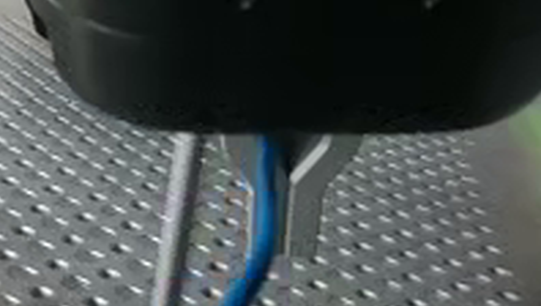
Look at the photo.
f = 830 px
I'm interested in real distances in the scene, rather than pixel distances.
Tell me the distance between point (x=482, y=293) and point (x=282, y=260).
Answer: 8.4cm
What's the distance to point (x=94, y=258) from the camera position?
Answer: 32.1cm
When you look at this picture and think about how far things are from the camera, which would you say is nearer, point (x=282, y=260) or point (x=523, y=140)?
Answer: Point (x=282, y=260)
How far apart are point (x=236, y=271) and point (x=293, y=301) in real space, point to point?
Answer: 2.7cm
